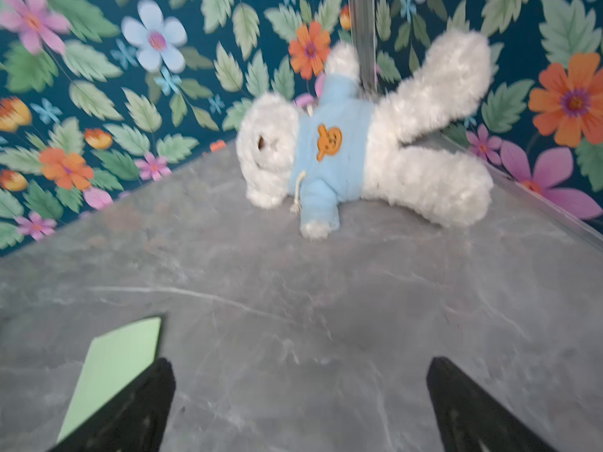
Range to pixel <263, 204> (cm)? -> 37.9
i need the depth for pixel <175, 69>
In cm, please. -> 42.4
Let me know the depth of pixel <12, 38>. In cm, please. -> 33.6
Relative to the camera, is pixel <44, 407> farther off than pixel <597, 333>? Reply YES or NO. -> YES
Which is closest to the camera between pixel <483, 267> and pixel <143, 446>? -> pixel <143, 446>
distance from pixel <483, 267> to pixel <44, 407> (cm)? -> 49.2
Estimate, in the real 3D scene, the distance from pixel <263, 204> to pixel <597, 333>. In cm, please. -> 34.8
